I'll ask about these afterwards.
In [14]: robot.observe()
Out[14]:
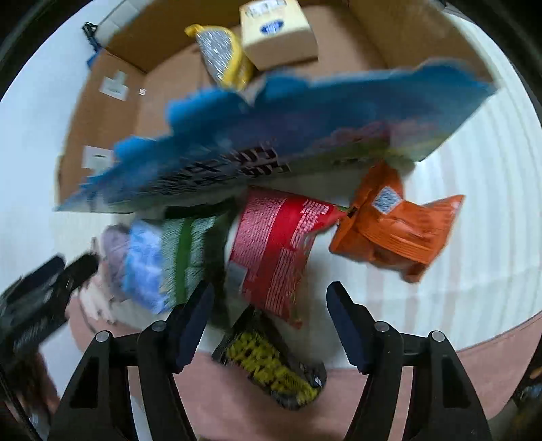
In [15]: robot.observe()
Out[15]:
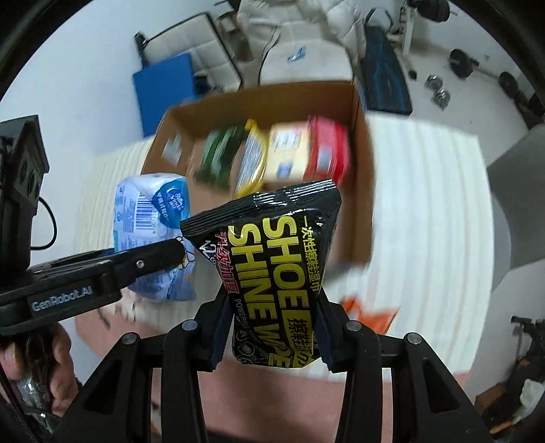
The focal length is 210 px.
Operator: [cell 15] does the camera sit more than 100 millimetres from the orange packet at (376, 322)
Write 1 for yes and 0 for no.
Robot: 1
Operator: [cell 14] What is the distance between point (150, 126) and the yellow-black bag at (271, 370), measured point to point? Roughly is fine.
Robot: 289 millimetres.
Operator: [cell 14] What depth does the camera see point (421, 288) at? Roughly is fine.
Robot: 125 millimetres.
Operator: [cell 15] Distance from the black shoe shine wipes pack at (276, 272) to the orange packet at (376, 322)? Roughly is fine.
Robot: 244 millimetres.
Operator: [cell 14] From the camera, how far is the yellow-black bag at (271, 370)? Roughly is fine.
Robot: 157 millimetres.
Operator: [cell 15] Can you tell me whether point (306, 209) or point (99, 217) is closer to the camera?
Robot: Point (306, 209).
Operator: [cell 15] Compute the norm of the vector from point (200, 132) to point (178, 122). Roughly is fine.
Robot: 53 millimetres.
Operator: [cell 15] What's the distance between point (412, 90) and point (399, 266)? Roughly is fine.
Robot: 1538 millimetres.
